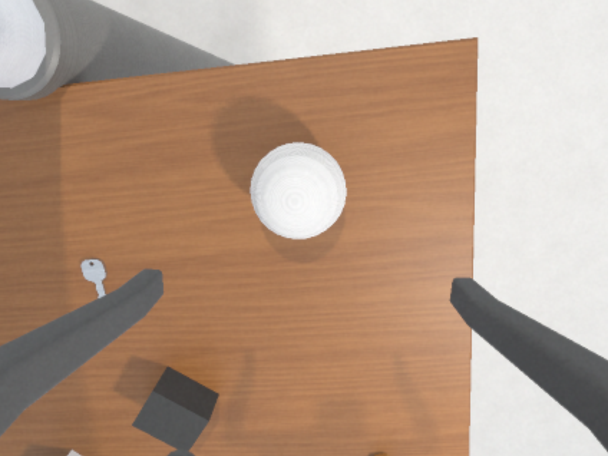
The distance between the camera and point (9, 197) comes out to 34.0 centimetres.
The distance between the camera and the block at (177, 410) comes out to 34.9 centimetres.
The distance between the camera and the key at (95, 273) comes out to 35.2 centimetres.
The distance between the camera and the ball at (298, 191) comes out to 26.0 centimetres.
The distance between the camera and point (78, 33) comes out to 30.8 centimetres.
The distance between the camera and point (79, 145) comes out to 32.5 centimetres.
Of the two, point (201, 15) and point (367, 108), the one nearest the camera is point (367, 108).
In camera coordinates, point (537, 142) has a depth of 99.1 centimetres.
